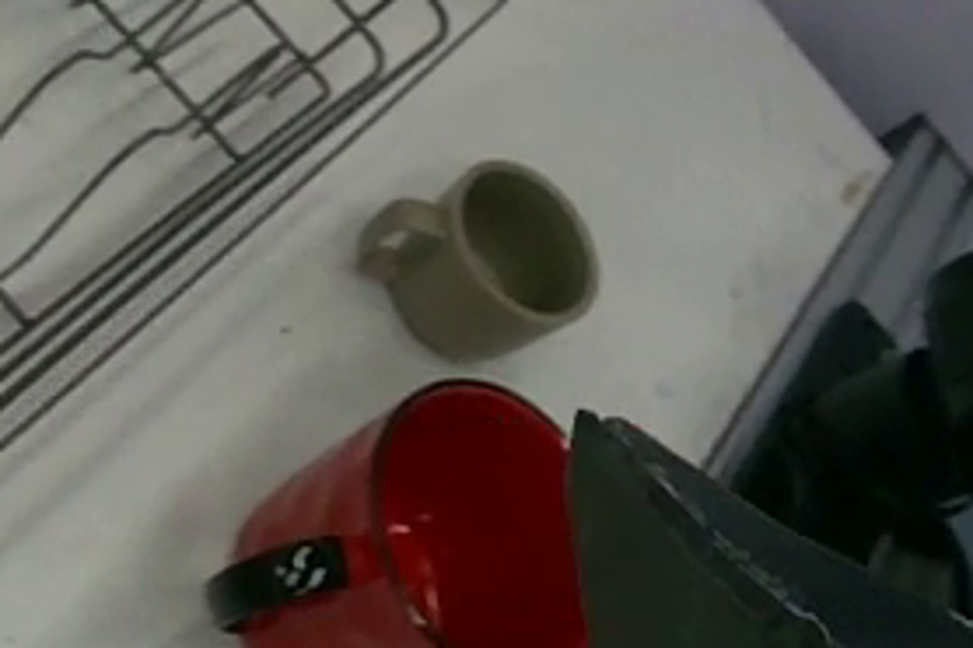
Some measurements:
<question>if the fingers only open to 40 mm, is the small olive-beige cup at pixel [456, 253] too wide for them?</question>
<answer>Yes.</answer>
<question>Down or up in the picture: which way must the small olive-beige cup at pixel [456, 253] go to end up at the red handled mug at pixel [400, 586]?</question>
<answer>Down.</answer>
